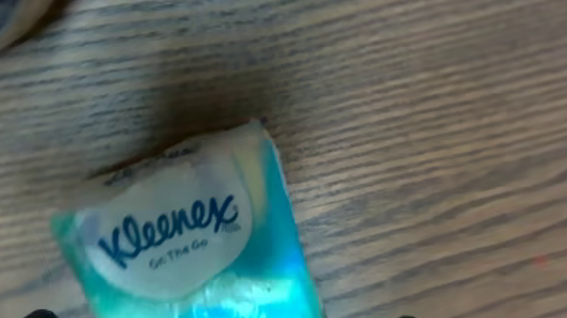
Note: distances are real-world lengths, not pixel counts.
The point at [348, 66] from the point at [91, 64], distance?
6.6cm
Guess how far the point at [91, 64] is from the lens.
11.3cm
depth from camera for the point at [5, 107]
11.1cm
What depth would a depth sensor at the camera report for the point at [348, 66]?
12.8cm
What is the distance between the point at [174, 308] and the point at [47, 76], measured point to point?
6.4cm
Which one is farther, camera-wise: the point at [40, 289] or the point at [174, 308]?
the point at [40, 289]
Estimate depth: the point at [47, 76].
11.1cm
